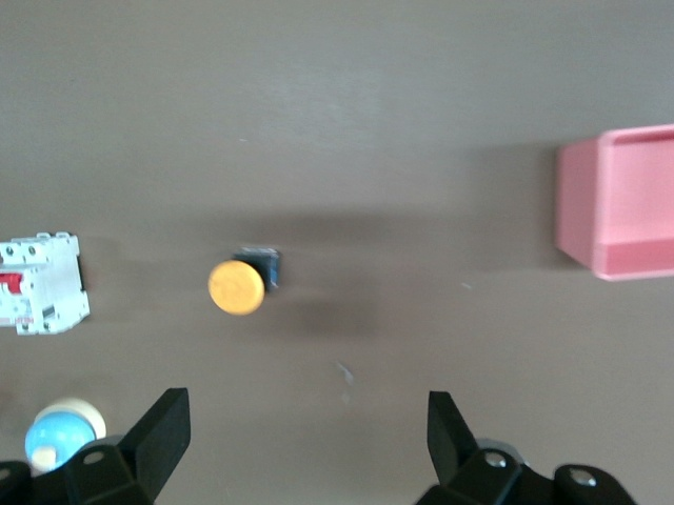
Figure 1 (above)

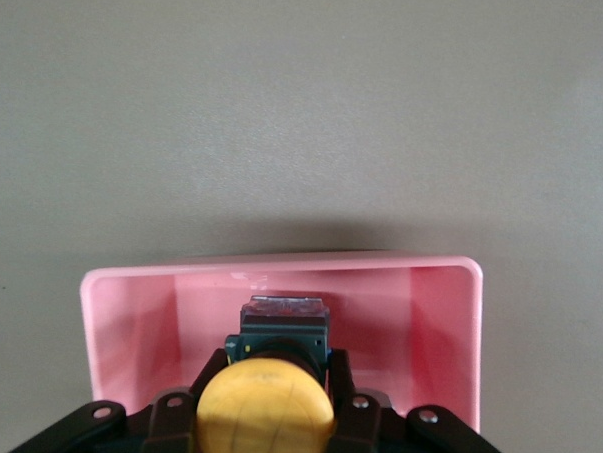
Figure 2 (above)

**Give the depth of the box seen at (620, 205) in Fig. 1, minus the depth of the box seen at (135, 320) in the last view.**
0.199 meters

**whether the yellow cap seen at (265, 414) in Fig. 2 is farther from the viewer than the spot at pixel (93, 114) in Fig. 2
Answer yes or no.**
no

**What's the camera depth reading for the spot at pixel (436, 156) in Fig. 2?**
0.206 meters

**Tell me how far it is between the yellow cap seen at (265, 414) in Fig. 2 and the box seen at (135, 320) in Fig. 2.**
0.090 meters

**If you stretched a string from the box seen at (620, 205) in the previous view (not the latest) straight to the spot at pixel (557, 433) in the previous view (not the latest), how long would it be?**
0.237 meters

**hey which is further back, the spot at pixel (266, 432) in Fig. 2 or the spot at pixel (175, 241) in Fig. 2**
the spot at pixel (175, 241) in Fig. 2

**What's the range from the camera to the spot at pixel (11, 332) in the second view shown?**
0.219 meters

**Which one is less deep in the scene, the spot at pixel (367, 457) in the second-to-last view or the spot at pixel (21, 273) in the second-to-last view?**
the spot at pixel (21, 273) in the second-to-last view

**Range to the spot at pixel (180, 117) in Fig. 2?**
0.208 meters

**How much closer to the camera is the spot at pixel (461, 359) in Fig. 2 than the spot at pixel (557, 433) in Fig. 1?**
0.261 meters

